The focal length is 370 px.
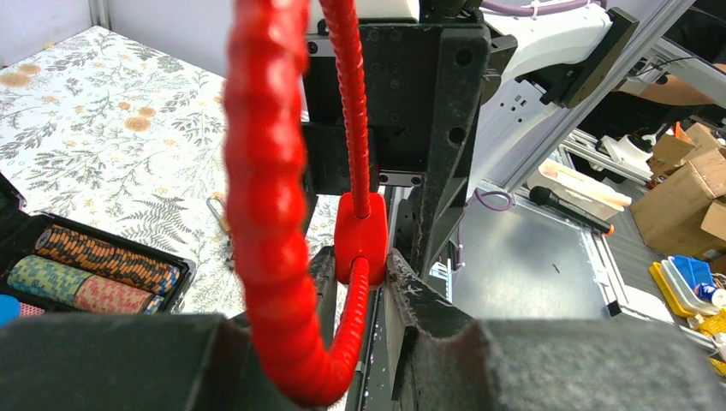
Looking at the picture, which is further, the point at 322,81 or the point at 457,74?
the point at 322,81

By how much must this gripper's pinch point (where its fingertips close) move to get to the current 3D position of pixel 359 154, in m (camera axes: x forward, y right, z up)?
(-0.043, 0.001, 0.035)

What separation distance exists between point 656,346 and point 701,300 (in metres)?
3.014

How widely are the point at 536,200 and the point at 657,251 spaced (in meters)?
2.562

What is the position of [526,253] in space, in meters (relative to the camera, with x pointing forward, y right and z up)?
(0.803, 0.355, -0.097)

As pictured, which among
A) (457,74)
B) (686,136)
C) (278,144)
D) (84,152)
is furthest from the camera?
(686,136)

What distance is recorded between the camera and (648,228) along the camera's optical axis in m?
2.783

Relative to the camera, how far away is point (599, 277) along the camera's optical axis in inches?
33.11

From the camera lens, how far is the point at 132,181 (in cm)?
57.0

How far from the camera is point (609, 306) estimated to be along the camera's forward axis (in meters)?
0.782

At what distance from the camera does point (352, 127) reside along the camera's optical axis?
0.099 metres

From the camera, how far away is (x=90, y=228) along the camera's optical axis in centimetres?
46.1

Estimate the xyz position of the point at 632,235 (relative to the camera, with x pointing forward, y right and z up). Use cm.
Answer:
(277.6, 203.8, -20.2)

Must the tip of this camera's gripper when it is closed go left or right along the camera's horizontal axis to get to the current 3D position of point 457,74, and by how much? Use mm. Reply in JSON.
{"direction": "right", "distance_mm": 42}

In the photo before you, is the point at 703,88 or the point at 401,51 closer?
the point at 401,51

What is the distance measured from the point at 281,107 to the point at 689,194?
3.416 m

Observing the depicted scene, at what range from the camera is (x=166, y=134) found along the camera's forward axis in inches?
25.99

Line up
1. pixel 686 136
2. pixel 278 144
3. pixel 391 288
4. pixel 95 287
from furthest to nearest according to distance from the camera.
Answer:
1. pixel 686 136
2. pixel 95 287
3. pixel 391 288
4. pixel 278 144

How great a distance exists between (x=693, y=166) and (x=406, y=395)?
11.607 ft

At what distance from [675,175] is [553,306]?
2862mm

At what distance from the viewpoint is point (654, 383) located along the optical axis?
0.100ft

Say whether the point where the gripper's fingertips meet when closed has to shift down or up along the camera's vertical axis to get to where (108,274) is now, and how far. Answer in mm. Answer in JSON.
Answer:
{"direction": "down", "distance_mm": 60}

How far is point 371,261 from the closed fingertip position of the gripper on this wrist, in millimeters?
24

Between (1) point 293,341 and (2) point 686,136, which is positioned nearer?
(1) point 293,341

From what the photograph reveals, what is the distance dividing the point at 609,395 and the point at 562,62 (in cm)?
46.1

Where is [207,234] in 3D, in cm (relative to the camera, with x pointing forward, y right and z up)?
(55.8, -23.9, -3.8)

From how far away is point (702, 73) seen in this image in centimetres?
81.4
